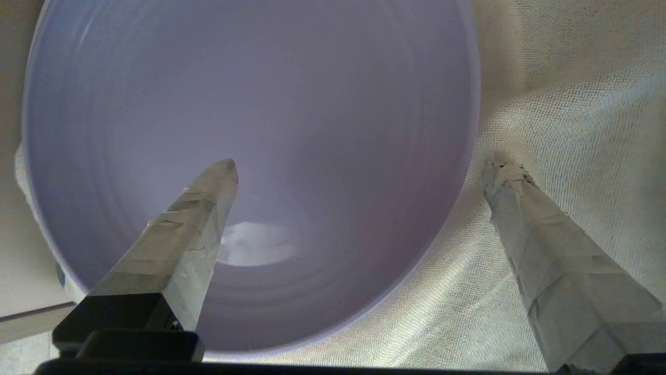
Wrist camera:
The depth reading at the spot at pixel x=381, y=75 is 13 cm.
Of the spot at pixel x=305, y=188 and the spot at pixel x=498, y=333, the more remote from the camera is the spot at pixel x=305, y=188.
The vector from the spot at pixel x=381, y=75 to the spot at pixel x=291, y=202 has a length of 6 cm.
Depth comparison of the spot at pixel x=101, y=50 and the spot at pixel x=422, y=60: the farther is the spot at pixel x=101, y=50.
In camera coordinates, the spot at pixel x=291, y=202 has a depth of 14 cm.
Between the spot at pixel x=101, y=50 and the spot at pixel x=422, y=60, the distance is 15 cm.
